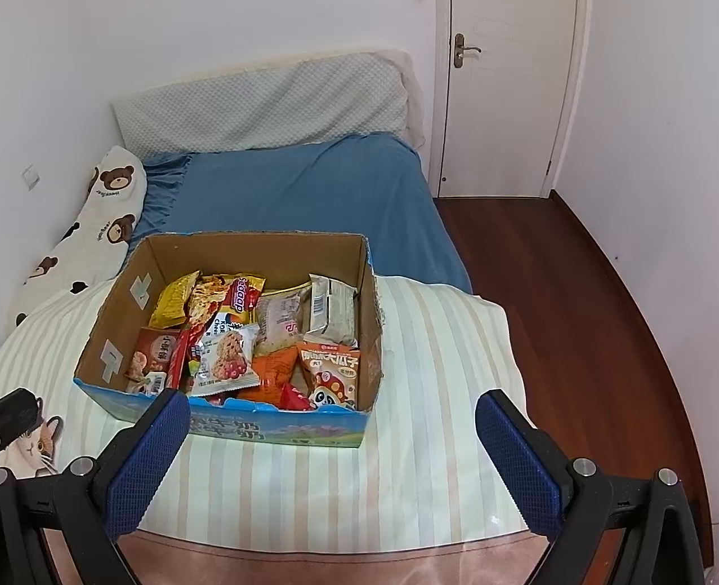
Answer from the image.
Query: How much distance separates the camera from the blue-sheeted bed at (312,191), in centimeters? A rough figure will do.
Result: 125 centimeters.
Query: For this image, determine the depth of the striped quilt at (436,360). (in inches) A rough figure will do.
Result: 18 inches.
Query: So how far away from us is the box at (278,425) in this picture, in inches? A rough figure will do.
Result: 12 inches.
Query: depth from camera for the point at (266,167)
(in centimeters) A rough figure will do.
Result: 139 centimeters.
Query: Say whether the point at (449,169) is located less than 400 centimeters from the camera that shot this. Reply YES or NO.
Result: YES.
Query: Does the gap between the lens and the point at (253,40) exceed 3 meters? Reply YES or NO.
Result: NO.
